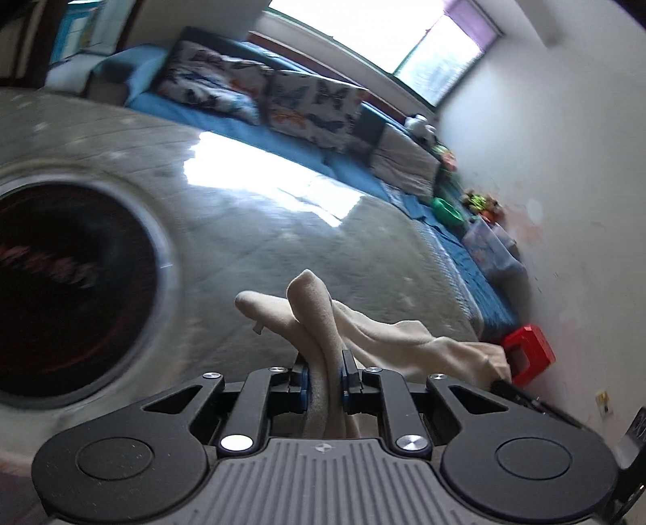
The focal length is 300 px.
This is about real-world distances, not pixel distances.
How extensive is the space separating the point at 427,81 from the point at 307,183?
2901mm

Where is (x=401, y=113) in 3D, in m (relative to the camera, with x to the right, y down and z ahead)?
(0.701, -1.532, 2.317)

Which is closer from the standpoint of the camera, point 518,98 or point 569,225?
point 569,225

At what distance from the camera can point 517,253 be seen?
5.958ft

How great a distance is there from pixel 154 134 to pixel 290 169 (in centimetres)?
25.1

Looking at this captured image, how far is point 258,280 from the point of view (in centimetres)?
30.0

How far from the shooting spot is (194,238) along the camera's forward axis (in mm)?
286

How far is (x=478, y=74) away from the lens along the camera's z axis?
2.18 metres

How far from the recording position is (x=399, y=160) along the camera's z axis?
2.06 m

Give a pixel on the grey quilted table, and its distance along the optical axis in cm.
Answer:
(250, 234), 33.9 cm

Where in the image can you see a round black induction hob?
[60,291]

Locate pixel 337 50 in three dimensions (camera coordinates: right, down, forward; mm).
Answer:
(124, -2003, 1992)

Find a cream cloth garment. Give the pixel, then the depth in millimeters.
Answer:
(315,307), 154 millimeters

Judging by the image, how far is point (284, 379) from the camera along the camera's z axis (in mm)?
106

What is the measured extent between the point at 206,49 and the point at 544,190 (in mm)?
2431

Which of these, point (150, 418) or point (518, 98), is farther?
point (518, 98)

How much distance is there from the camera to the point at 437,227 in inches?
72.25

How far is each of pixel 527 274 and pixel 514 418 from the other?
2.17 metres

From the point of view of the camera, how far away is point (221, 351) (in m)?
0.23

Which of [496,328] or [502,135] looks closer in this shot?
[496,328]
